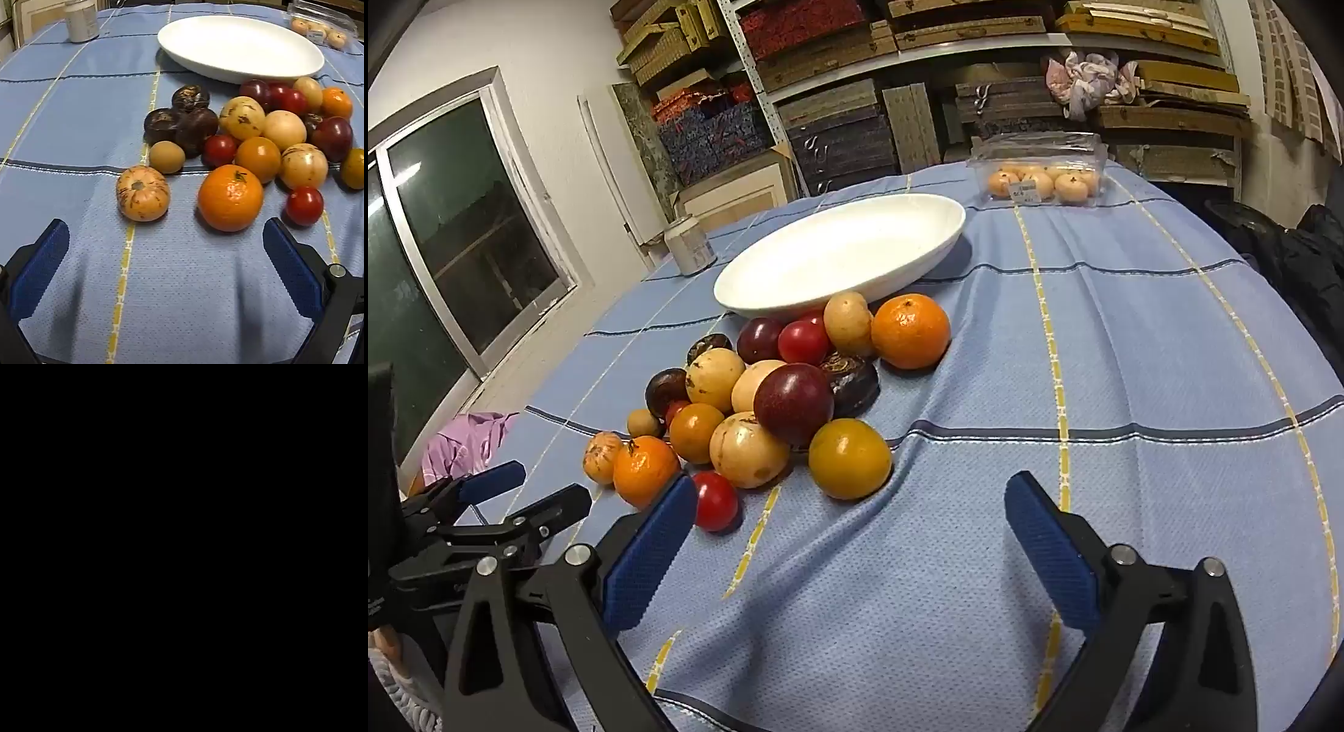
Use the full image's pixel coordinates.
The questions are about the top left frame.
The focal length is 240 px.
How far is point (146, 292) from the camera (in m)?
0.14
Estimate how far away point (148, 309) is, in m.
0.13
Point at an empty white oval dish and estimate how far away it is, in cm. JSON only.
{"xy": [239, 48], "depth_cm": 36.5}
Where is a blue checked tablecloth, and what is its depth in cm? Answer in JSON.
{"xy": [72, 129], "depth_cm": 25.1}
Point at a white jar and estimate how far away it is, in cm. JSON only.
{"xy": [82, 19], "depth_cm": 39.6}
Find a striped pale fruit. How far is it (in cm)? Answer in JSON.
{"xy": [142, 193], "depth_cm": 15.8}
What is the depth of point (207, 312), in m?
0.13
